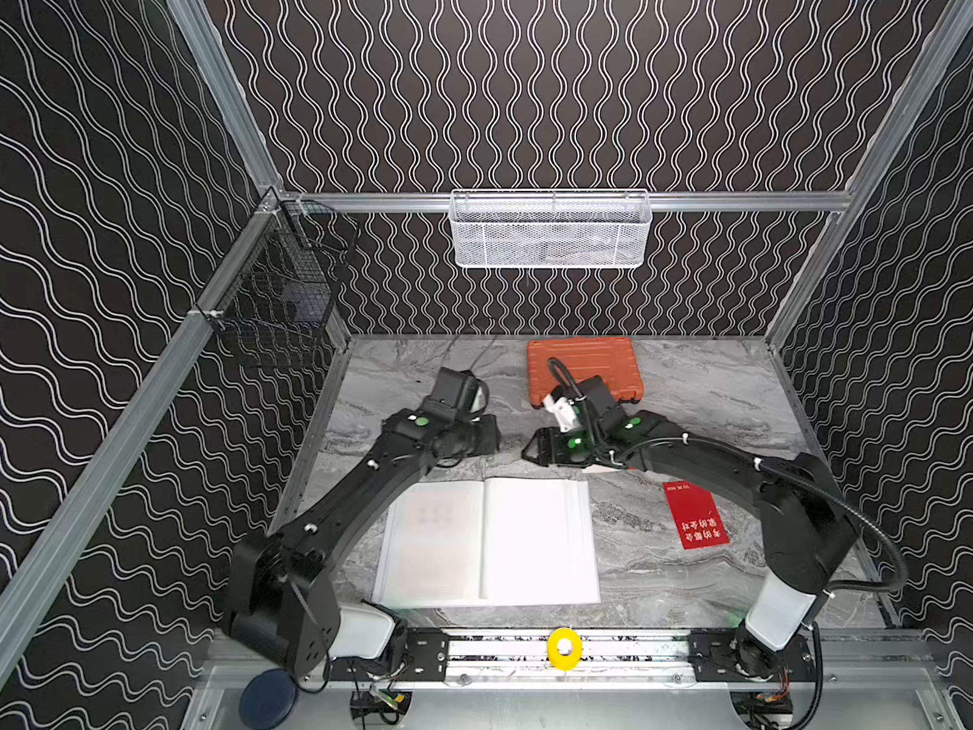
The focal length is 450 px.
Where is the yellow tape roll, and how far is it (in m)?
(564, 662), 0.747 m
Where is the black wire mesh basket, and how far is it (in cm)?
(290, 276), 105.1 cm
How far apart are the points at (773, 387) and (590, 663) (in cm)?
77.7
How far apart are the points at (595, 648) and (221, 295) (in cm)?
86.1
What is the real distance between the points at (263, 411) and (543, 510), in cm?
60.3
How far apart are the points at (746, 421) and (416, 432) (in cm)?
82.1
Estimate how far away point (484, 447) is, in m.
0.75
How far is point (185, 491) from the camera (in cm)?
70.7
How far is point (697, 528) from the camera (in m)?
0.91
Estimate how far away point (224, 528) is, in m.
0.81
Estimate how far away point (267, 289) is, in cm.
95.5
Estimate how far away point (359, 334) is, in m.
1.27
